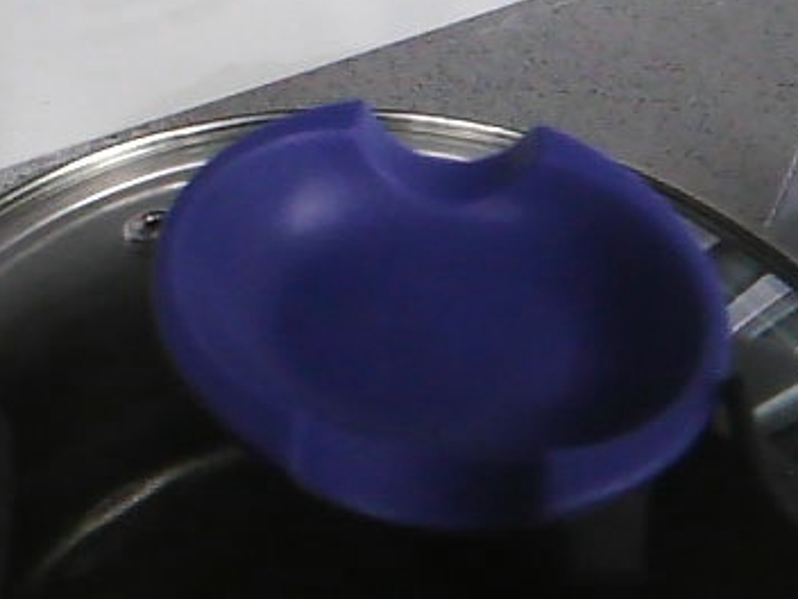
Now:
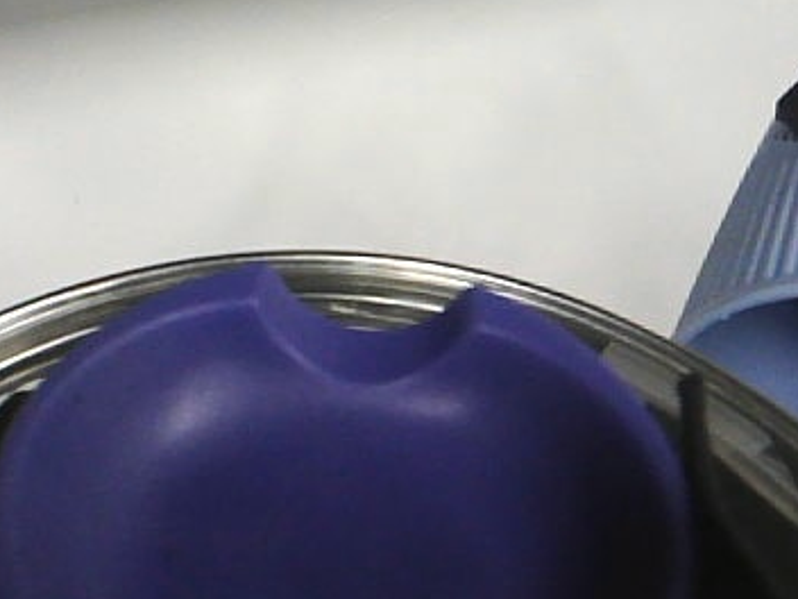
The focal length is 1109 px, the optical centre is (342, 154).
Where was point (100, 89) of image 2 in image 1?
out of view
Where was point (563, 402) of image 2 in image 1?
on the gripper
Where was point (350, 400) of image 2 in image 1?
moved
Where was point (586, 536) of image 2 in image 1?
on the gripper
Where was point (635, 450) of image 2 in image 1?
on the gripper
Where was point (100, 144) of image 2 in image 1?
out of view
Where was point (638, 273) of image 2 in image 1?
out of view
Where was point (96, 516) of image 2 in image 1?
on the gripper
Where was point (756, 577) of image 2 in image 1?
on the gripper
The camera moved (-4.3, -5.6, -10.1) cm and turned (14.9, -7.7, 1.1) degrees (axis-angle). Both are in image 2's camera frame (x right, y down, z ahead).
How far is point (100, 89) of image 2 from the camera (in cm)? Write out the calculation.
Same point in image 1: out of view, so can't triangulate
Depth by eye: about 40.4 cm
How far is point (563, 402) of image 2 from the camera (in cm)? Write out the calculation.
Same point in image 1: it moves with the camera, so can't triangulate
Depth by eye: about 9.1 cm
